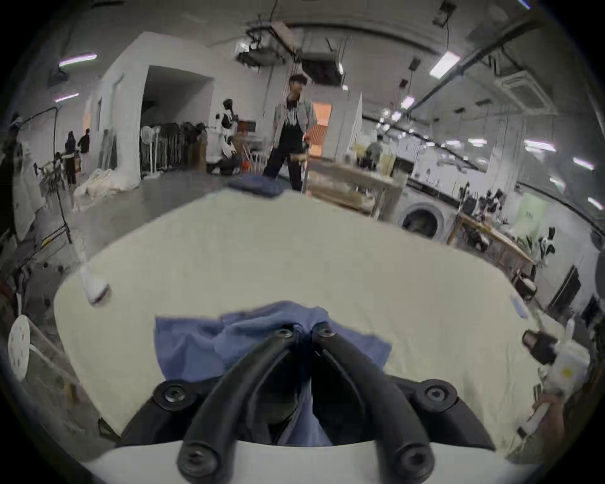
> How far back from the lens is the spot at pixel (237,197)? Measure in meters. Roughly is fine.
0.76 meters
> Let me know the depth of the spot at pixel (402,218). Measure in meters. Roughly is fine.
1.42 meters
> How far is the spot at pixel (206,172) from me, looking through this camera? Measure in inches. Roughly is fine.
131 inches
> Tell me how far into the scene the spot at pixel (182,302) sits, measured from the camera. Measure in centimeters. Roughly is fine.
28 centimeters
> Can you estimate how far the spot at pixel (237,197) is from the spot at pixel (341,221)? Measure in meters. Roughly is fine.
0.49 meters
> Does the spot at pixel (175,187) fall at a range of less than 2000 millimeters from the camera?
No
